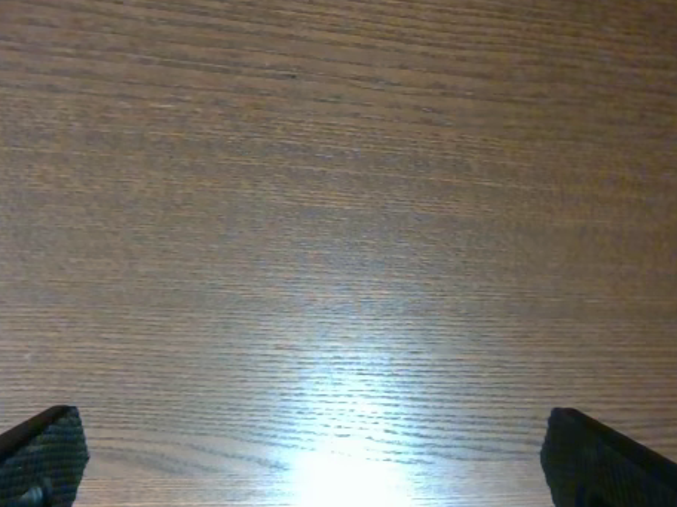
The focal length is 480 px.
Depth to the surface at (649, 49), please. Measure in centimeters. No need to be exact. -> 21cm
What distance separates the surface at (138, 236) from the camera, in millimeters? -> 191mm
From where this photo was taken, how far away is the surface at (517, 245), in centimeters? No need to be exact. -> 23cm
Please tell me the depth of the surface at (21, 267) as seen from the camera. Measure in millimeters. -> 184mm
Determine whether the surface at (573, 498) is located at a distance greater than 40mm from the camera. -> yep
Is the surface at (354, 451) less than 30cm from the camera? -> yep
